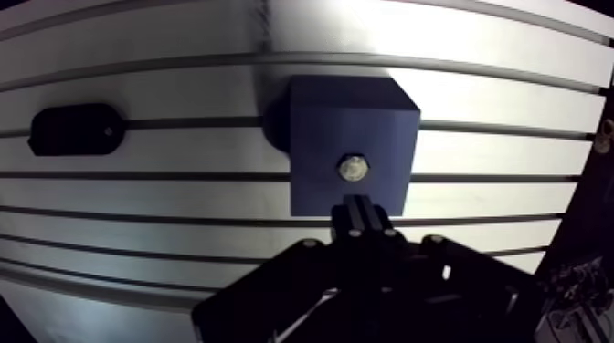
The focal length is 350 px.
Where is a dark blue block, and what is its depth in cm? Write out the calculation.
Pixel: (354, 113)
Edge pixels: (290, 145), (414, 145)
Size in pixels = 414 − 290 = 124 px
Physical size ≈ 7.3 cm
Distance from the camera = focal length × physical size ÷ size in pixels = 350 × 7.3 ÷ 124 = 20.6 cm
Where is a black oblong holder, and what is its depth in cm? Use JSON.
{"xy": [78, 129], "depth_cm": 25.8}
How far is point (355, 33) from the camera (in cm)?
23.0
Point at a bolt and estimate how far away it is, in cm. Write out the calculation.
Pixel: (353, 168)
Edge pixels: (338, 168), (368, 168)
Size in pixels = 368 − 338 = 30 px
Physical size ≈ 1.8 cm
Distance from the camera = focal length × physical size ÷ size in pixels = 350 × 1.8 ÷ 30 = 21.0 cm
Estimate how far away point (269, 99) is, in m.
0.258
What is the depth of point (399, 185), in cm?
21.2
